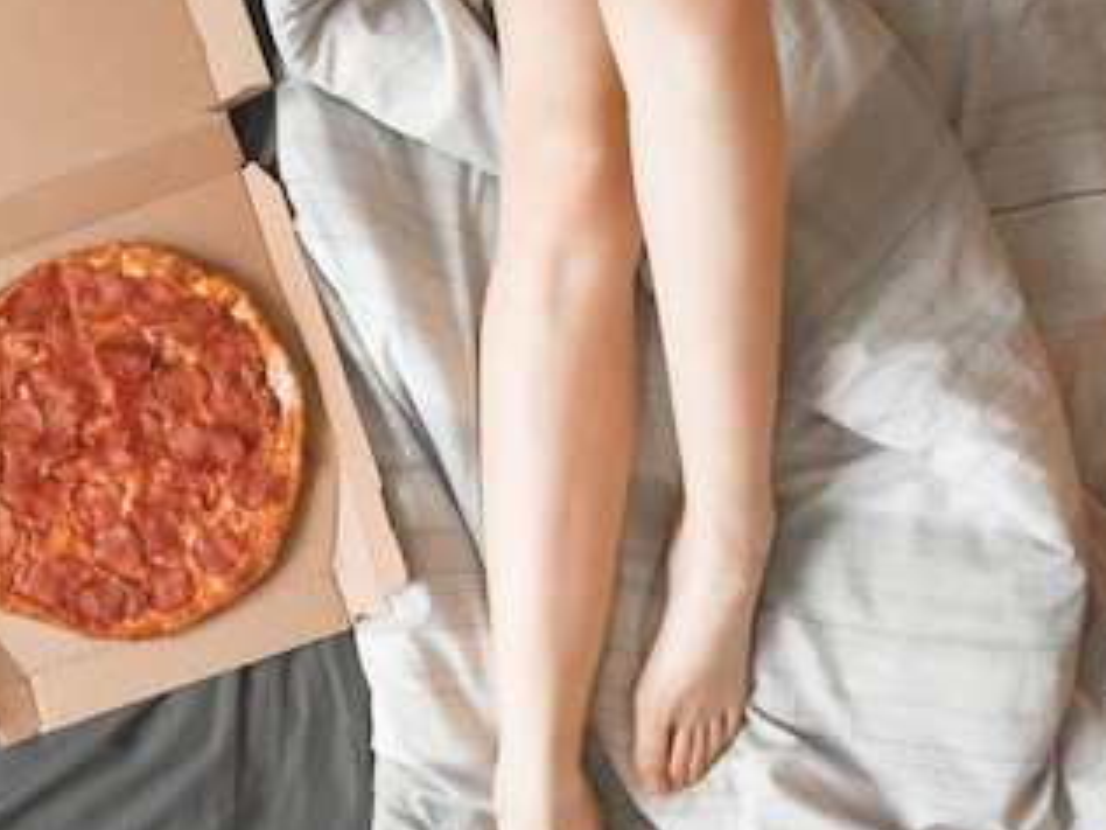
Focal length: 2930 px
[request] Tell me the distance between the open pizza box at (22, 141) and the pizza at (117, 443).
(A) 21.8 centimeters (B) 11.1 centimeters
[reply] (A) 21.8 centimeters
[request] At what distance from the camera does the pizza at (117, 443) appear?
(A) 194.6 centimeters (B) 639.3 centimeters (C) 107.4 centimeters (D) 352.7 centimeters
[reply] (A) 194.6 centimeters
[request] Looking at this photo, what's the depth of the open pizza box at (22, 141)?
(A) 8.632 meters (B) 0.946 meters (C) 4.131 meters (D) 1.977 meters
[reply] (D) 1.977 meters
